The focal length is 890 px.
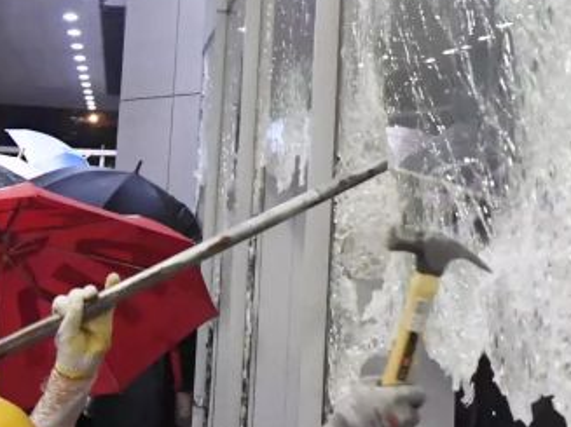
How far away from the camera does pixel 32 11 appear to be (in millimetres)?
9924

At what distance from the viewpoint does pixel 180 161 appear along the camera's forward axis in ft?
19.5

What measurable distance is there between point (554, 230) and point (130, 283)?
621mm

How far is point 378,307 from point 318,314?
0.97 ft

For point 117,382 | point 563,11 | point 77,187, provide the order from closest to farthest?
point 563,11 → point 117,382 → point 77,187

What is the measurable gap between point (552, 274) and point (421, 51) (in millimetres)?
579

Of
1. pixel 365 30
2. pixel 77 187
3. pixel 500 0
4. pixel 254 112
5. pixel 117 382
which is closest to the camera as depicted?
pixel 500 0

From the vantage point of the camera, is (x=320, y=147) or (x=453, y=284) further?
(x=320, y=147)

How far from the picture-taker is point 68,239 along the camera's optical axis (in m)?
2.29

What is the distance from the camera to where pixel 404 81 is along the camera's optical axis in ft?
4.73

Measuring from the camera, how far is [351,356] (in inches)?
61.5

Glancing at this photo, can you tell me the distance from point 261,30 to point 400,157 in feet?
5.33

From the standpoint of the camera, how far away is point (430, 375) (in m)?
1.41

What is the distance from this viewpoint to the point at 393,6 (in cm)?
151

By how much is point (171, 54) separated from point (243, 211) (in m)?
3.30

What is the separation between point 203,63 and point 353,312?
160 inches

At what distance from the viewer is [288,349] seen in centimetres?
228

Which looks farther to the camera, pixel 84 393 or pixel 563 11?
pixel 84 393

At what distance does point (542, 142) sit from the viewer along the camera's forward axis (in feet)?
3.10

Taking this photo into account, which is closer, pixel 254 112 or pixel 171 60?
pixel 254 112

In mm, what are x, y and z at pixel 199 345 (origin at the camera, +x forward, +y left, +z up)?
(4692, 456, -712)

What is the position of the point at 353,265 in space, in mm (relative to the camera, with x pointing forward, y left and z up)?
(1605, -124, -97)

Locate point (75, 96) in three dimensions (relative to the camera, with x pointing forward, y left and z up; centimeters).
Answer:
(1381, 321, 177)
